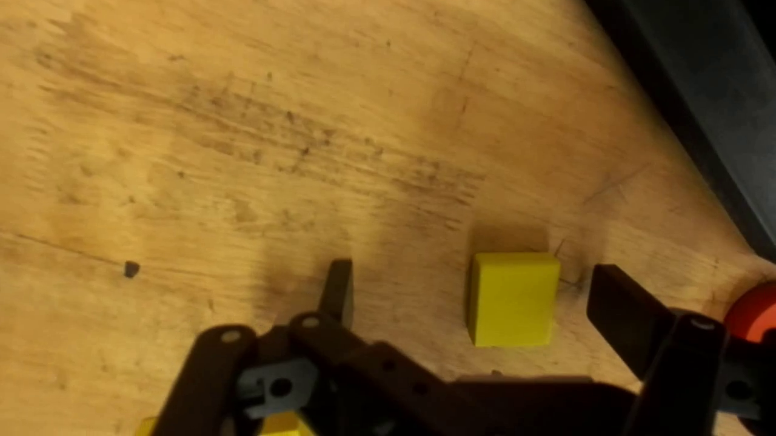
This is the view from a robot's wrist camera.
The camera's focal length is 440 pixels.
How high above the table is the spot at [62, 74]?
0 mm
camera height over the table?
140 mm
